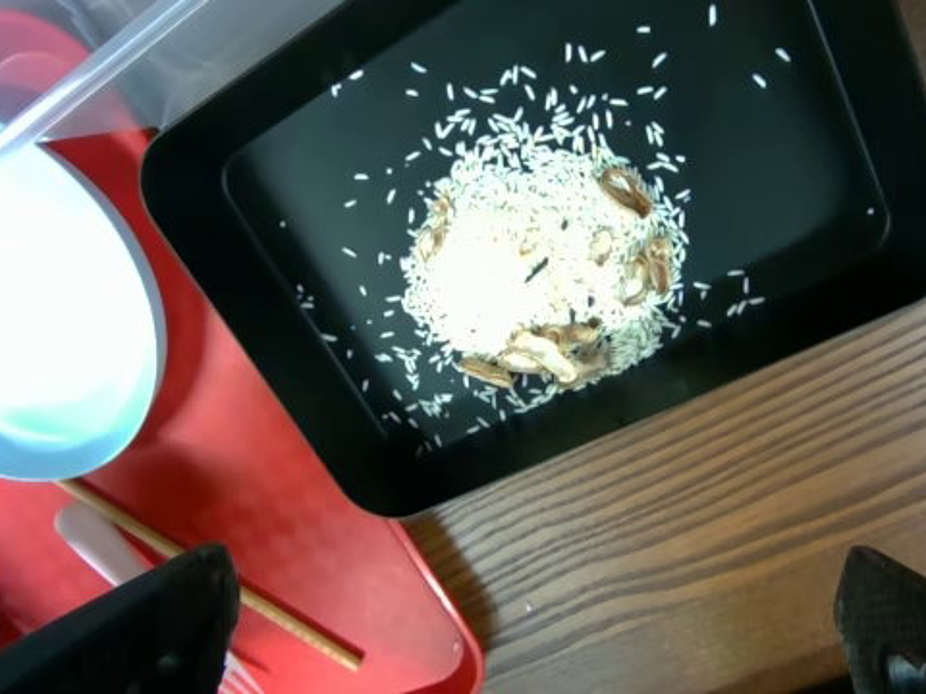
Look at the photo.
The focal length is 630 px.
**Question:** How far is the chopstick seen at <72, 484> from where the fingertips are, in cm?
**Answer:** roughly 36.2 centimetres

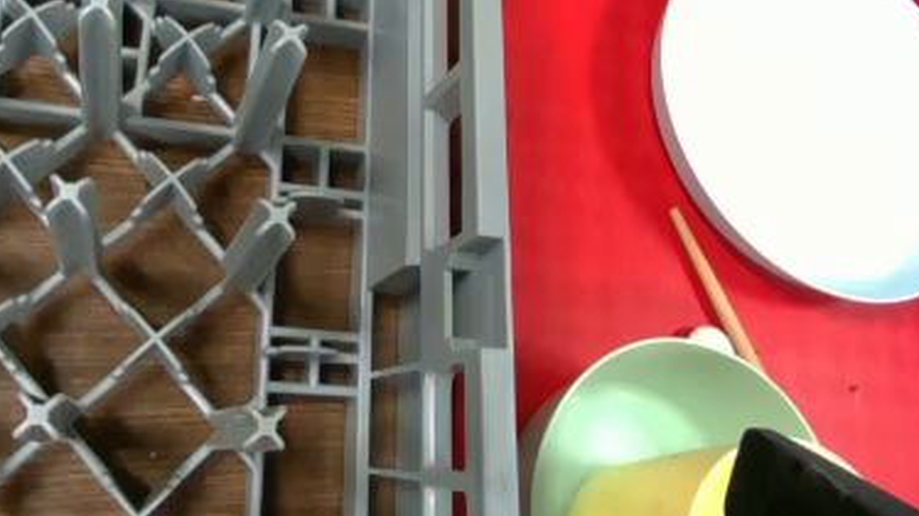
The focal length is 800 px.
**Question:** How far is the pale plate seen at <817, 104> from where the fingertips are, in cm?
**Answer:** roughly 37.8 centimetres

